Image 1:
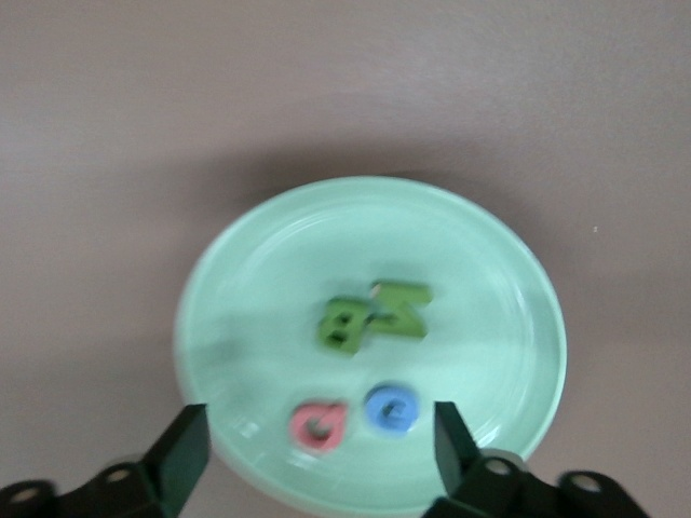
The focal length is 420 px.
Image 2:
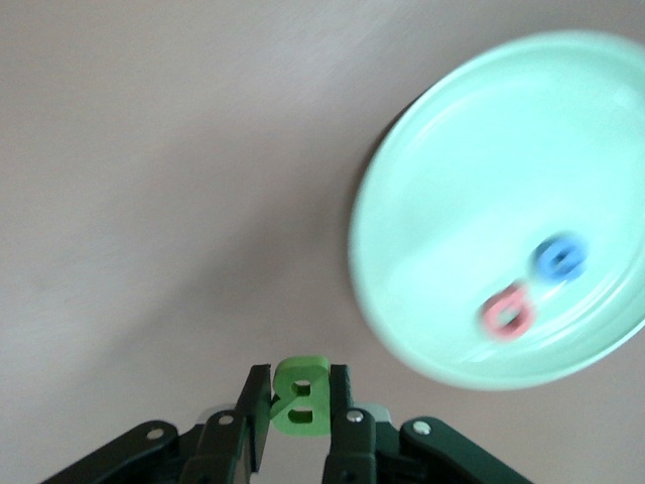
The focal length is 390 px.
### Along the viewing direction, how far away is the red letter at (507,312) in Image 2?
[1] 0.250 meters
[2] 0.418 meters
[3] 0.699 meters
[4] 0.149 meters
1

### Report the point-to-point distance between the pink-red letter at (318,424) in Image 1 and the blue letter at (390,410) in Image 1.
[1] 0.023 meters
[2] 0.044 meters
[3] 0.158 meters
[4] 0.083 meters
2

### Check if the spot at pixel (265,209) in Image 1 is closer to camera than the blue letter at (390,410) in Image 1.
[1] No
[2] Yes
2

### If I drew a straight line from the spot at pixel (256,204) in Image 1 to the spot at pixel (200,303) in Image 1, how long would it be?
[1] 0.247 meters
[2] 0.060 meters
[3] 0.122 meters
2

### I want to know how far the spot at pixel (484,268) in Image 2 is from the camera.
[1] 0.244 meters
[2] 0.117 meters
1

